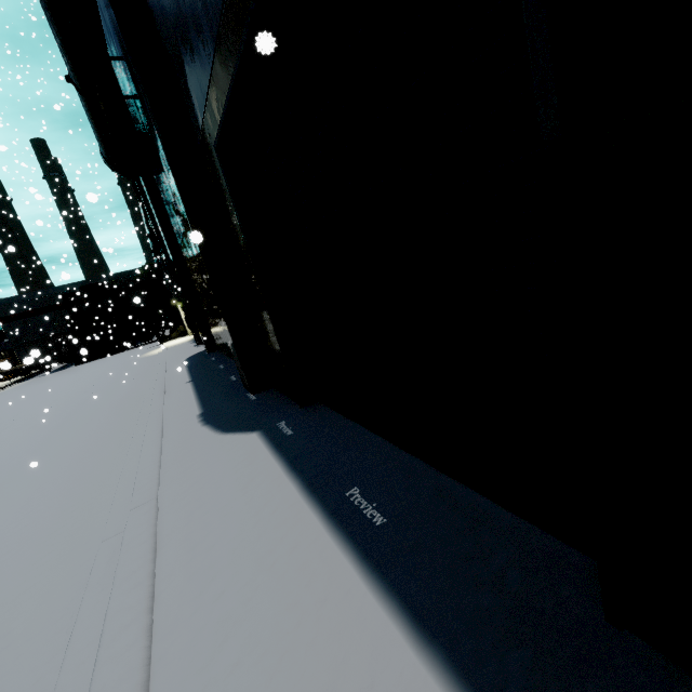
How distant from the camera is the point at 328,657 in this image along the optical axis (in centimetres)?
210

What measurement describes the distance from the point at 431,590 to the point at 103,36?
1236 cm

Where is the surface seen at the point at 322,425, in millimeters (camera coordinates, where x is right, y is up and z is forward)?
(-355, -1213, 5281)

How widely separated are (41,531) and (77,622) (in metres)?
2.85

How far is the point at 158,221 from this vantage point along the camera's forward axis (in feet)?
50.6

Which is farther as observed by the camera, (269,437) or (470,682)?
(269,437)

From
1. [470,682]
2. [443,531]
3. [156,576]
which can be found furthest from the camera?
[156,576]

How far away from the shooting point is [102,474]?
6.57 metres

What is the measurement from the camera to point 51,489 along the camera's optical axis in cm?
654

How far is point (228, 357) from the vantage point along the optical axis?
13930mm

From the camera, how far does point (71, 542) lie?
4.59 metres

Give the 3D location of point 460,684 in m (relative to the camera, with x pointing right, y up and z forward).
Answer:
(0.59, -1.76, 1.80)

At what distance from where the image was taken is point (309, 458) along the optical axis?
4.42 metres

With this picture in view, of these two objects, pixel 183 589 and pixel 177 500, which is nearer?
pixel 183 589

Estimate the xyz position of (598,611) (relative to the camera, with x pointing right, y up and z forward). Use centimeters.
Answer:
(142, -149, 194)

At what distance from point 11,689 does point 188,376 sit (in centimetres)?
1005

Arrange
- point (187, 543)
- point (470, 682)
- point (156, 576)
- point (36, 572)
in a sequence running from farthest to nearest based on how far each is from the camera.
1. point (36, 572)
2. point (187, 543)
3. point (156, 576)
4. point (470, 682)

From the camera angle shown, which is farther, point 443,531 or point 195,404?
point 195,404

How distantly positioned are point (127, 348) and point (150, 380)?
30.7m

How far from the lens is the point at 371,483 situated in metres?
3.58

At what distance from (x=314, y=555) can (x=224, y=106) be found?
5090 millimetres

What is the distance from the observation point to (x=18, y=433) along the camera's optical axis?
12305 millimetres

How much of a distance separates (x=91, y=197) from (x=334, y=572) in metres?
6.79
